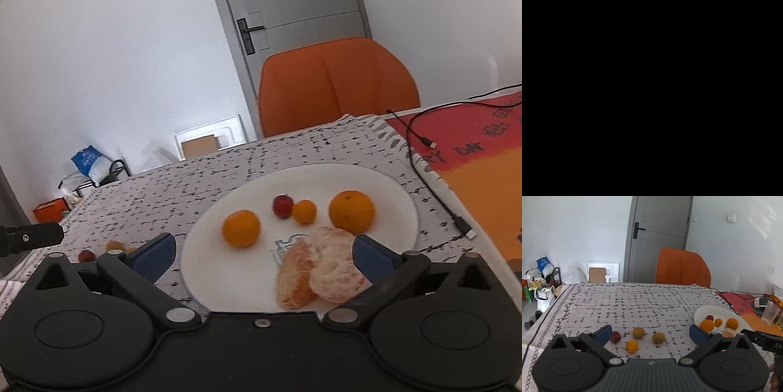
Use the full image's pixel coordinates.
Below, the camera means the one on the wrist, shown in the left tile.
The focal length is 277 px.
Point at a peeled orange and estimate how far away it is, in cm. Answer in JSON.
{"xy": [333, 273], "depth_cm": 17.3}
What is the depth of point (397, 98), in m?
0.708
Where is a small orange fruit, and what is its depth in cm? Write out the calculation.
Location: (304, 211)
Edge pixels: (292, 211), (316, 213)
Apparent size = sqrt((316 - 292)**2 + (213 - 211)**2) = 24 px
Physical size ~ 2.5 cm
Distance from the camera = focal length * physical size / apparent size = 277 * 2.5 / 24 = 28.9 cm
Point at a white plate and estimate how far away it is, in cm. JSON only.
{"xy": [396, 192], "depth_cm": 22.7}
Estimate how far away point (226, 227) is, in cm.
25.4
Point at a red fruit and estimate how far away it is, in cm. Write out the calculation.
Location: (283, 205)
Edge pixels: (280, 218), (284, 194)
Apparent size = sqrt((284 - 280)**2 + (218 - 194)**2) = 24 px
Physical size ~ 2.6 cm
Distance from the camera = focal length * physical size / apparent size = 277 * 2.6 / 24 = 30.0 cm
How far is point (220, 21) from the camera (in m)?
1.511
